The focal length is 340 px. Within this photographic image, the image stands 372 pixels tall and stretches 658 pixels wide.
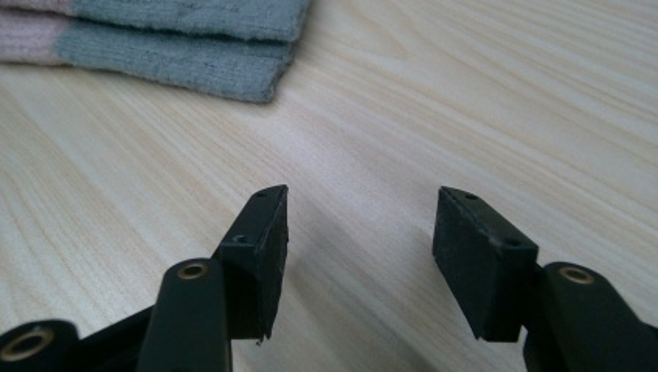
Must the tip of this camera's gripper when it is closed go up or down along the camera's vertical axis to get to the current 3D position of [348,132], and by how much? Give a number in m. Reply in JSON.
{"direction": "up", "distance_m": 0.030}

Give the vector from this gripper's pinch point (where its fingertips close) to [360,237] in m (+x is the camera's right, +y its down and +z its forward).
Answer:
(0.003, 0.010, 0.005)

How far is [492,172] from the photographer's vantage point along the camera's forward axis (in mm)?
126

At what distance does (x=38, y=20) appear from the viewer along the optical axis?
16.4cm

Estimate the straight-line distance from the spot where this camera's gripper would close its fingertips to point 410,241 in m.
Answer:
0.02

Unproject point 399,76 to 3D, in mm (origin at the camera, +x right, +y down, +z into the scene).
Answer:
(32, -49, 150)

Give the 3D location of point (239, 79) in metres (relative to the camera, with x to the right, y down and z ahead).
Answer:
(-0.037, -0.046, 0.143)

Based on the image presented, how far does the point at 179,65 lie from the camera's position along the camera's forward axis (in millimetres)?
146

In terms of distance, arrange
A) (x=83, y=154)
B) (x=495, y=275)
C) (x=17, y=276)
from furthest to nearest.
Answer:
(x=83, y=154), (x=17, y=276), (x=495, y=275)

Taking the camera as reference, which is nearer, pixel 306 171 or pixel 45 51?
pixel 306 171

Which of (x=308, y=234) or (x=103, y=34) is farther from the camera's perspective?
(x=103, y=34)

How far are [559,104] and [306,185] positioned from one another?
0.11 m

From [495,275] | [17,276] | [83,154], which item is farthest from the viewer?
[83,154]

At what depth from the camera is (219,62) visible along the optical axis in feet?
0.48

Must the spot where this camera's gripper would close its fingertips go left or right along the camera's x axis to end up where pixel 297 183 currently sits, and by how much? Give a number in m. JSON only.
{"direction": "left", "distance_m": 0.021}

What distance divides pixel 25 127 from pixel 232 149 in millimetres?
97

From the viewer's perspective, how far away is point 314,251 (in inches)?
4.57

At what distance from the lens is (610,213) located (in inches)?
4.58

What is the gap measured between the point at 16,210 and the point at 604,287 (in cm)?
18.5

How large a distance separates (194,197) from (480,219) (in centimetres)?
10.0

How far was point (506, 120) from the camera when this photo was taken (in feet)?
0.45

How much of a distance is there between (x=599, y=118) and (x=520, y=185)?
0.158 feet

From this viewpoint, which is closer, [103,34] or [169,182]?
[169,182]

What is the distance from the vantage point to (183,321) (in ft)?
0.17

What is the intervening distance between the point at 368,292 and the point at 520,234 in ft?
0.18

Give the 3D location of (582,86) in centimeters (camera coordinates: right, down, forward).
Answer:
(10.8, -4.3, 14.2)

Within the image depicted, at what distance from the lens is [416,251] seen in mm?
114
